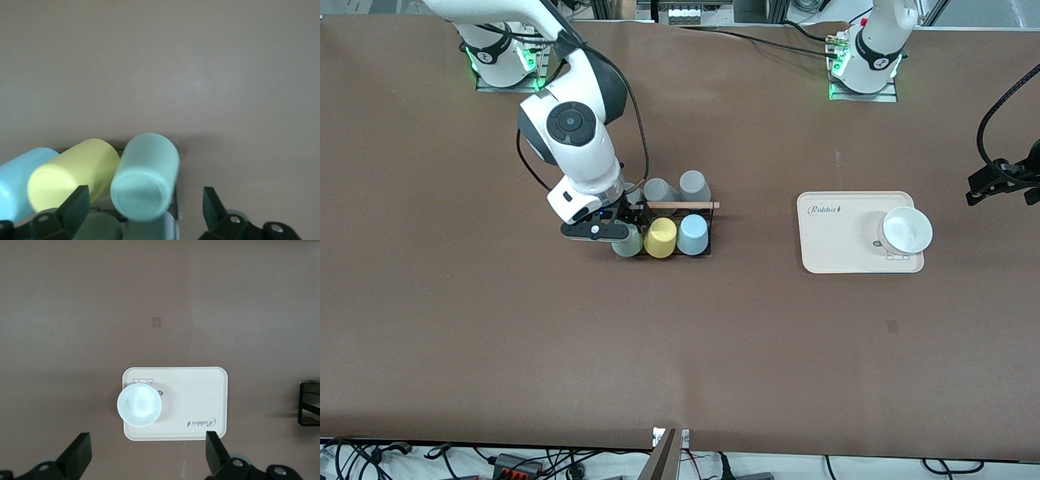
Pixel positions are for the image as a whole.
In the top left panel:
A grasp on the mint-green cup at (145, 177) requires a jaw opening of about 60 mm.
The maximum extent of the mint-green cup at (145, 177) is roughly 98 mm.
